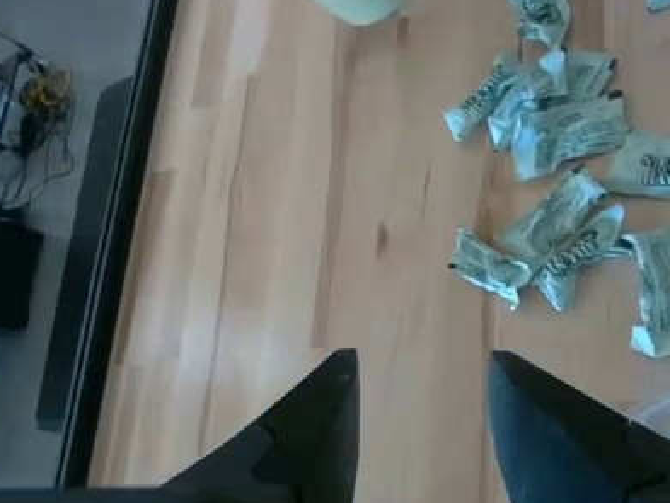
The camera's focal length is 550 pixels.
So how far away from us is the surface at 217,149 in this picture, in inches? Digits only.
18.2
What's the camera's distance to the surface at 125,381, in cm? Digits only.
46.2
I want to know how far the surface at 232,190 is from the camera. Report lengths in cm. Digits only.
43.6
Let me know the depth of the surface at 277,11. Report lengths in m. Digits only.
0.459
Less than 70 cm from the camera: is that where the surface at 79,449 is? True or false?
True.
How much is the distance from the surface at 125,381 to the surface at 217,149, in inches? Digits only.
8.1
